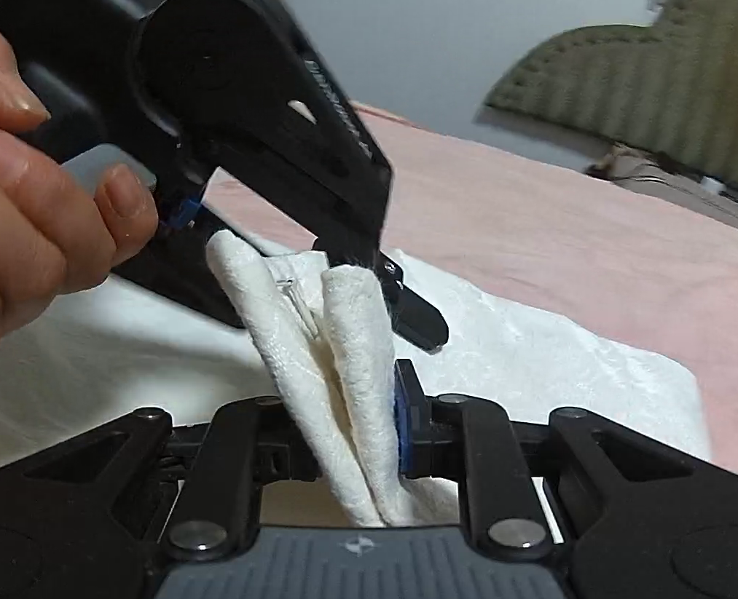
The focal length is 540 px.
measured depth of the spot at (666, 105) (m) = 1.163
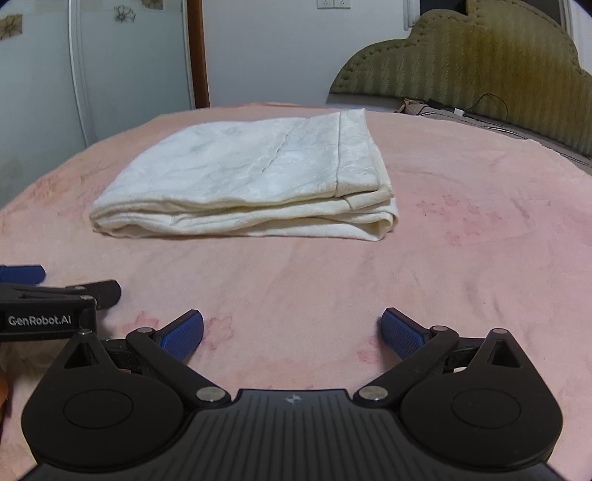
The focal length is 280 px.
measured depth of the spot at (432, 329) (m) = 0.092
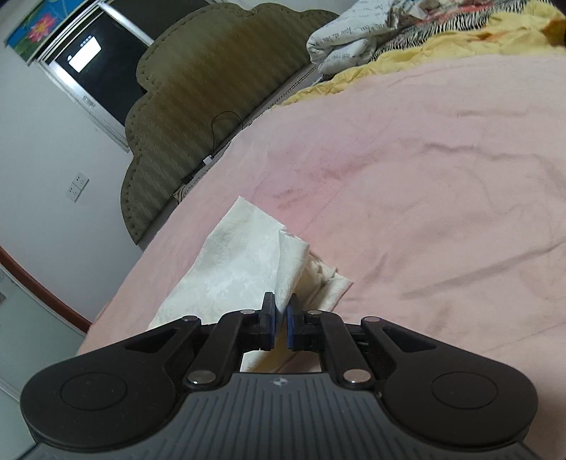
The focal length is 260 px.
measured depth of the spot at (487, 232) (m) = 0.115
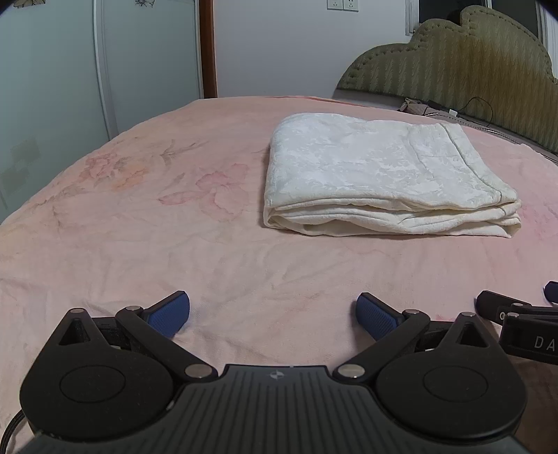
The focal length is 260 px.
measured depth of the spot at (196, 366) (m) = 0.064
